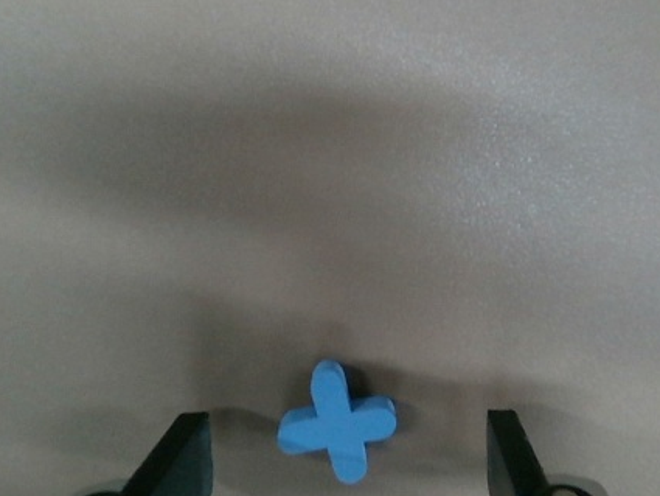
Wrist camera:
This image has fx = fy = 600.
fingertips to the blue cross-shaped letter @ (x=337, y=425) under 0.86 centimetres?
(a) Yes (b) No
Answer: b
